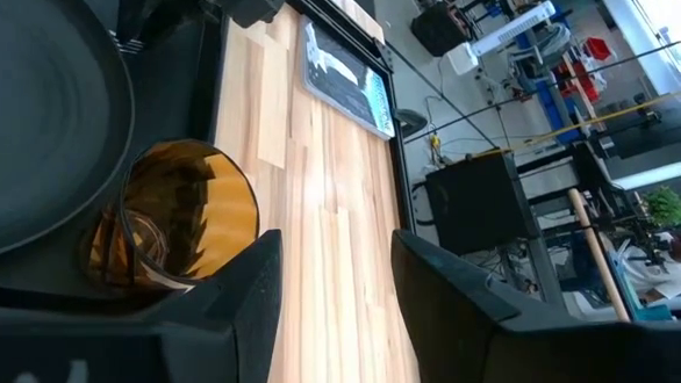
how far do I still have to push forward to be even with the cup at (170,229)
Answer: About 18.3cm.
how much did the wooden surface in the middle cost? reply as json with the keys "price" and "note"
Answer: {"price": null, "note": "can't tell the price from a photo"}
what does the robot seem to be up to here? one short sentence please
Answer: it seems to be handling tableware, with its open gripper over a wooden surface next to a tray of dishes.
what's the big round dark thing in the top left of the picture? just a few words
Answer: a dark plate
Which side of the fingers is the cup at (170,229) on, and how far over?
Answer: Approximately 12.4cm to the left.
